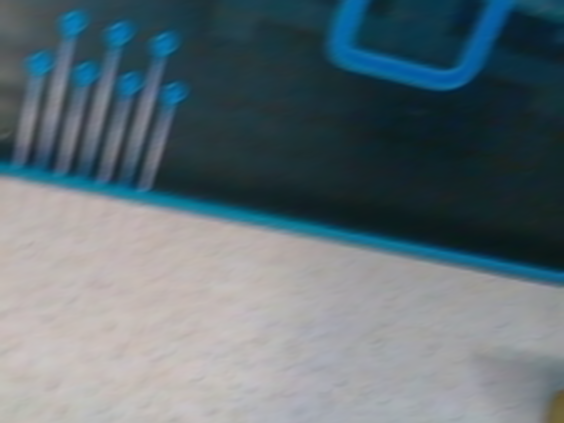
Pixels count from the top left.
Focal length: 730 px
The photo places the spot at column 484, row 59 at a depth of 631 mm.
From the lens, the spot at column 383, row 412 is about 497 mm away.
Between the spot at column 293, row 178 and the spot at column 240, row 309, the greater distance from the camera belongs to the spot at column 293, row 178.
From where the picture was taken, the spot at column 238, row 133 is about 623 mm away.
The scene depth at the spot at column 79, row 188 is 605 mm.
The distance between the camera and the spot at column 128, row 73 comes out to 572 mm.
